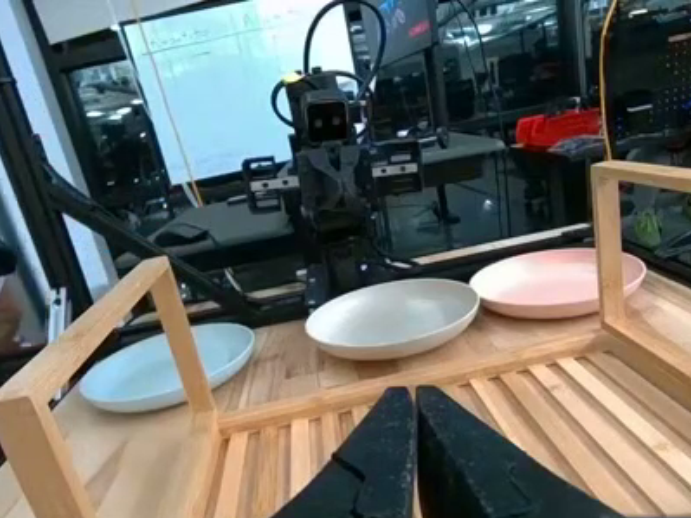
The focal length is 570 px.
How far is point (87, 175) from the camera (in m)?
3.310
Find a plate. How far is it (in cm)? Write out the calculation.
Pixel: (390, 321)
Opposite edges: (309, 334), (478, 306)
Apparent size = √((478 − 309)² + (334 − 306)²) = 171 px
True size ≈ 18.6 cm
Depth = focal length × true size / apparent size = 570 × 18.6 / 171 = 62.0 cm
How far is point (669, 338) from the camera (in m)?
0.513
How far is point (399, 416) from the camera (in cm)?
9.0
